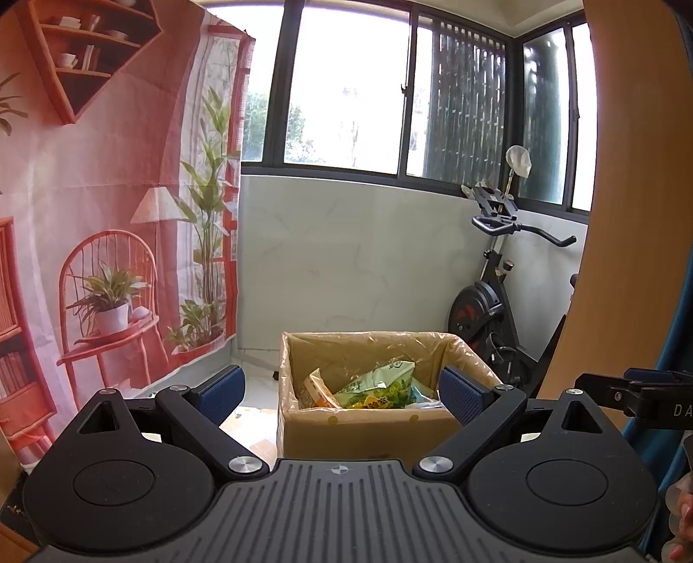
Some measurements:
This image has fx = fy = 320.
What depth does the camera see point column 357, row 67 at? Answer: About 157.3 cm.
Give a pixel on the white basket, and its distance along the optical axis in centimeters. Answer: White basket not visible.
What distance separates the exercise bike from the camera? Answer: About 140.5 cm.
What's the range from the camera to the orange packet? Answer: About 43.0 cm.
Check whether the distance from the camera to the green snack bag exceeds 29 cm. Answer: Yep.
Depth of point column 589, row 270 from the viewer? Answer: About 58.5 cm.
